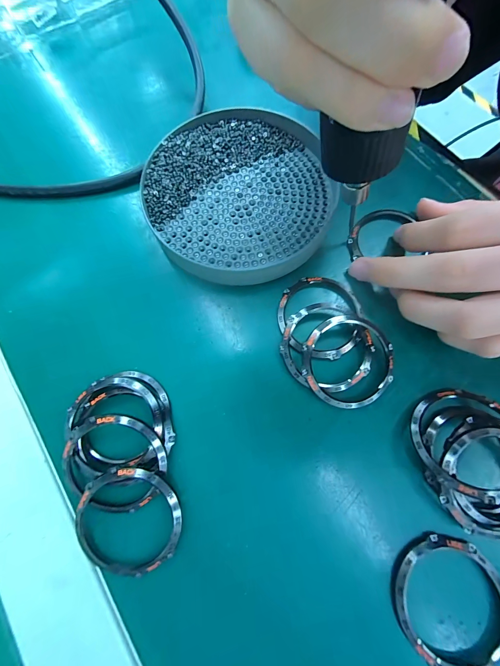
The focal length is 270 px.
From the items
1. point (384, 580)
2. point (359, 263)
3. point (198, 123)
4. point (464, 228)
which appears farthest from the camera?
point (384, 580)

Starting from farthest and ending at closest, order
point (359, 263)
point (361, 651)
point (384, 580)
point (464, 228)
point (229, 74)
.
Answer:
point (229, 74) → point (384, 580) → point (361, 651) → point (359, 263) → point (464, 228)

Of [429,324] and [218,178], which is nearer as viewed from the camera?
[429,324]

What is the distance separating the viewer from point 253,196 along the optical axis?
6.62 inches

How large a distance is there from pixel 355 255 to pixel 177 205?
0.112 metres

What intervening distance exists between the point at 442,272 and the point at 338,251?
0.062 metres

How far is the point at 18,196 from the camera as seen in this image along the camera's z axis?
0.586 ft

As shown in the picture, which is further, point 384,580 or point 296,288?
point 384,580

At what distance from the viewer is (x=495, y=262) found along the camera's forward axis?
11.2 cm

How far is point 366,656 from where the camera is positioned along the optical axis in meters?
0.192

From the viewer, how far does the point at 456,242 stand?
122 mm

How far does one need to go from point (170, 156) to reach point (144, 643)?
32.6 centimetres

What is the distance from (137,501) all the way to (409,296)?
16.6 cm

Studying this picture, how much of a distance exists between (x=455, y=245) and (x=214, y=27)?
366 mm

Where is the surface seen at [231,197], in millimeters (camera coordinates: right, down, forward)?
(-11, -84, 169)

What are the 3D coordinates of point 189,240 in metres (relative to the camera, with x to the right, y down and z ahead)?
(-0.036, -0.055, 0.162)

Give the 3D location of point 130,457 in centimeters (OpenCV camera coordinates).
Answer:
(-5.9, 6.2, 13.4)

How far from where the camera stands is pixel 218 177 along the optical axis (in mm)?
171

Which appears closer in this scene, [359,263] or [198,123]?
[359,263]

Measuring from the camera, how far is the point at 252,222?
163 millimetres

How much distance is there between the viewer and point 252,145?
0.175 meters

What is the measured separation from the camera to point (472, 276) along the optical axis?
114 mm

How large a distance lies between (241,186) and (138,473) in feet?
0.553
